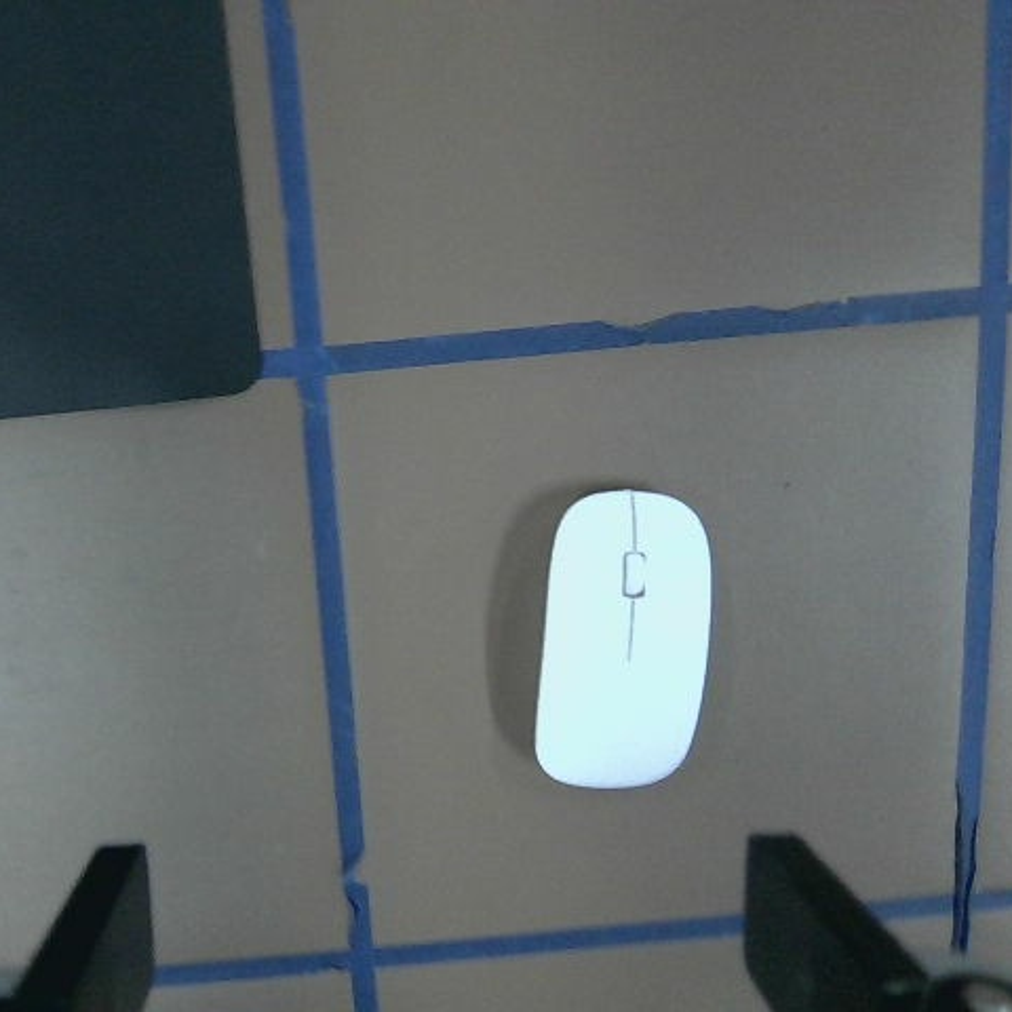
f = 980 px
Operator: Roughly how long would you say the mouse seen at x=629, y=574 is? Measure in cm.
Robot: Lengthwise, the mouse seen at x=629, y=574 comes in at around 11.4 cm.
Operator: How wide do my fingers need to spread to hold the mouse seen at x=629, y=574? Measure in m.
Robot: The mouse seen at x=629, y=574 is approximately 0.059 m in width.
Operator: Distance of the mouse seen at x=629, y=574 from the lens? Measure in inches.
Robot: The distance between the lens and the mouse seen at x=629, y=574 is 13.7 in.
